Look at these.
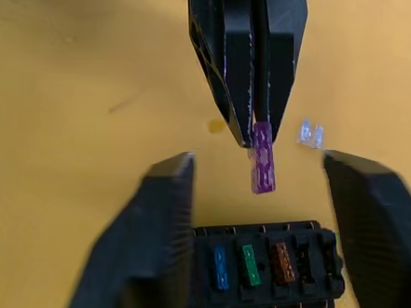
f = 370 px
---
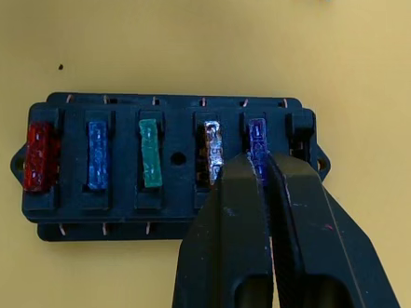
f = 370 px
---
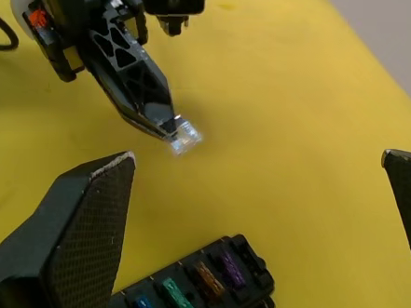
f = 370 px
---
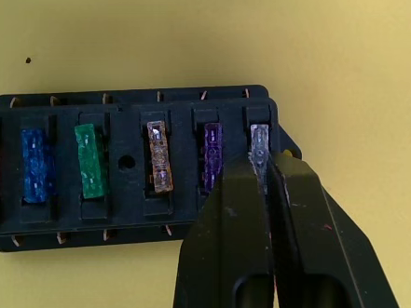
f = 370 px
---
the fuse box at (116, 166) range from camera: 10.6 cm
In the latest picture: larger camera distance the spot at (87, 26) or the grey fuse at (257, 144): the spot at (87, 26)
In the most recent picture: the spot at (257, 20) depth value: 13.3 cm
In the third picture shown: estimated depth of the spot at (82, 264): 7.0 cm
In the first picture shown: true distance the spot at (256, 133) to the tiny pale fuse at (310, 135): 15.1 cm
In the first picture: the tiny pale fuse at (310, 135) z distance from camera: 24.7 cm
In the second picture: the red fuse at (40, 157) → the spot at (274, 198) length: 6.5 cm
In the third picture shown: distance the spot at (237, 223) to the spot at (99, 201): 17.7 cm
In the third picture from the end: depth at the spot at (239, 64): 14.3 cm
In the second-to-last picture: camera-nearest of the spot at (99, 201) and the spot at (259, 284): the spot at (99, 201)
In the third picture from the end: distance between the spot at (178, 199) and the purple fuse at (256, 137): 3.1 cm
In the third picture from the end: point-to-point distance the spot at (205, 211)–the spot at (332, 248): 2.6 cm
